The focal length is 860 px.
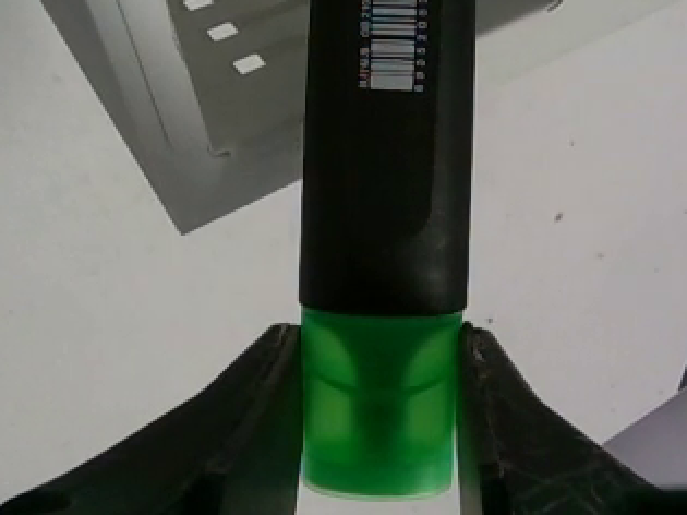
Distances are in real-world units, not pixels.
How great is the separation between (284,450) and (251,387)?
13 mm

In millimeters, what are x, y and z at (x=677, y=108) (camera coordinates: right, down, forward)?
(189, -85, 469)

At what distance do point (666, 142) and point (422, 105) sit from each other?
1.325ft

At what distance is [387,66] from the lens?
0.428 feet

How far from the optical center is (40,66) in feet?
0.882

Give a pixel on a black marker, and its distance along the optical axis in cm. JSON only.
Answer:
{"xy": [384, 90], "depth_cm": 13.1}

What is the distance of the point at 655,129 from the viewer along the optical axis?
0.472 m

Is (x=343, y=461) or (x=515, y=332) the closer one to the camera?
(x=343, y=461)

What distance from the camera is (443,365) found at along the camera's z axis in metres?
0.138

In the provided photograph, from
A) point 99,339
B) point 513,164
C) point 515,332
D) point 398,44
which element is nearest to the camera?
point 398,44

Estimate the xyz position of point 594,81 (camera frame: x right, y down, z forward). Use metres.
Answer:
(0.124, -0.087, 0.415)

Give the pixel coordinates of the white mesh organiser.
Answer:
(164,1)

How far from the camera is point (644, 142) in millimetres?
477

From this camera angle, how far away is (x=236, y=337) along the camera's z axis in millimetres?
406

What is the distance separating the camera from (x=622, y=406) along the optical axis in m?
0.763

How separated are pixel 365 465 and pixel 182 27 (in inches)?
3.71

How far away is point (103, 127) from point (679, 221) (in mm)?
414

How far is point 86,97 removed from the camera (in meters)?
0.283

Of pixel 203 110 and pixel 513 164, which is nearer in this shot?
pixel 203 110
